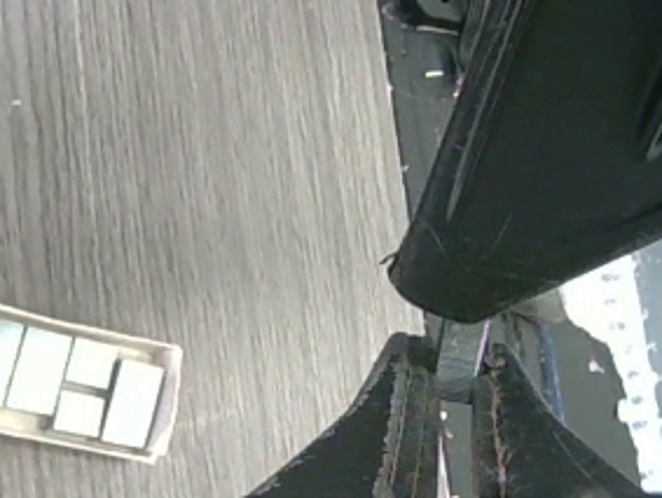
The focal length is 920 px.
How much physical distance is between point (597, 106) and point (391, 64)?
0.816 ft

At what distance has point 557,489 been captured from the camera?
0.08 meters

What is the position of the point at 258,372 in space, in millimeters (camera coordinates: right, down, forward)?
(-22, 39, 293)

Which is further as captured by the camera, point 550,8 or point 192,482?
point 192,482

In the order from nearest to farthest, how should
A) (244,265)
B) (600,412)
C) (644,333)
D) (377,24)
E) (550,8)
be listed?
(550,8) < (244,265) < (377,24) < (600,412) < (644,333)

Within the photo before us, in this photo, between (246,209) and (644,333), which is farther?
(644,333)

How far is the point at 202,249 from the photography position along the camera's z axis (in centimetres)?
28.9

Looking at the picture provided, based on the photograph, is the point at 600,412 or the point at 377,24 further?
the point at 600,412

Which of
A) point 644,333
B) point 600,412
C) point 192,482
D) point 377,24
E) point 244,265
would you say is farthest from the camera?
point 644,333

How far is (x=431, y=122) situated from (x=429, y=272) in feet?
0.80

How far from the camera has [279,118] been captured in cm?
31.4

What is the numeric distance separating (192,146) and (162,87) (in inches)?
0.78

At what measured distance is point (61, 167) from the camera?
0.884 ft

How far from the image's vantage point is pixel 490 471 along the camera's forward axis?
8.8 cm

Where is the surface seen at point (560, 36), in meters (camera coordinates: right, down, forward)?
(0.026, -0.025, 0.103)

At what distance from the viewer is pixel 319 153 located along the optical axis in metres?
0.32

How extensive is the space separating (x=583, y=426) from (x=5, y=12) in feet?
0.85

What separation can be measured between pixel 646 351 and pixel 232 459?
0.21 m

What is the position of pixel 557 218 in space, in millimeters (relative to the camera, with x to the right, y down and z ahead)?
(28, -4, 109)

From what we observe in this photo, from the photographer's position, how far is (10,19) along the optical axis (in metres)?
0.27

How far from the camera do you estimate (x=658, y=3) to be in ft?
0.33

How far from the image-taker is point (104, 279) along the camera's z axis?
0.27 metres
